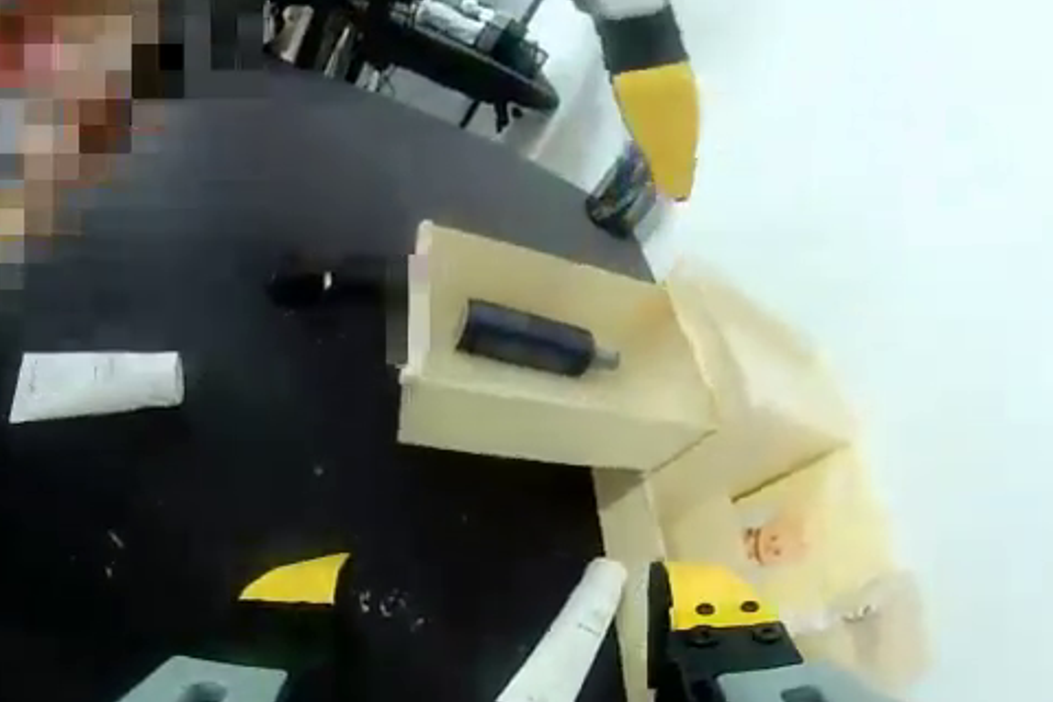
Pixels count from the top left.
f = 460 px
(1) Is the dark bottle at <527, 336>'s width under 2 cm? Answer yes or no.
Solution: No
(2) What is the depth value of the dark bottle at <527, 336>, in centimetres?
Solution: About 29.3 cm.
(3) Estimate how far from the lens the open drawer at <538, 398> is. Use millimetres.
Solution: Looks like 221 mm.
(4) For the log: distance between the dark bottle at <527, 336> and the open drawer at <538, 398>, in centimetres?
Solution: My estimate is 7.9 cm.
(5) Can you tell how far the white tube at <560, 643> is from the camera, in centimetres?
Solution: Around 22.6 cm.
